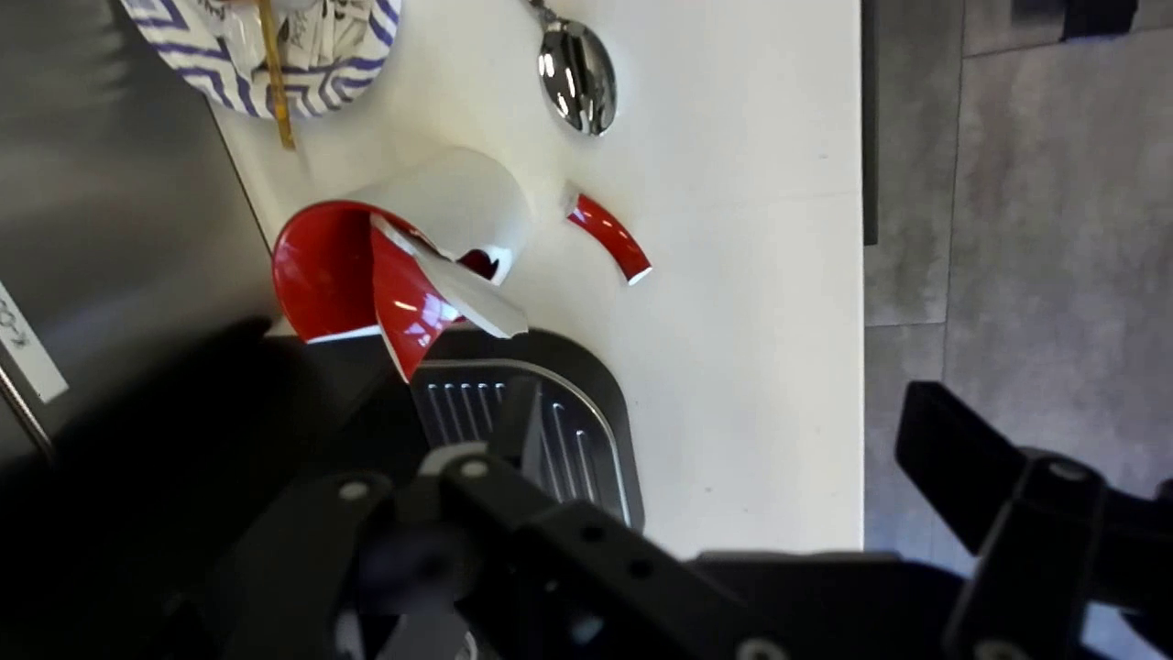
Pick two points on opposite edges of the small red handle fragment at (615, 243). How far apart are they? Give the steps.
Physical size ≈ 5.3 cm
Opposite edges: (575, 202), (645, 274)
Size in pixels = √((645 - 575)² + (274 - 202)²) = 100 px
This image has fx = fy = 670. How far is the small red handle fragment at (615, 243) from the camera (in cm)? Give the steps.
Depth = focal length × physical size / size in pixels = 670 × 5.3 / 100 = 35.5 cm
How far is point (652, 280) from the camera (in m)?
0.371
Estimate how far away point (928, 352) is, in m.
1.250
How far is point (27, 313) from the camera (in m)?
0.288
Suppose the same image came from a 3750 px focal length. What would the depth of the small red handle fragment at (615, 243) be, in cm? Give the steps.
Depth = focal length × physical size / size in pixels = 3750 × 5.3 / 100 = 198.8 cm
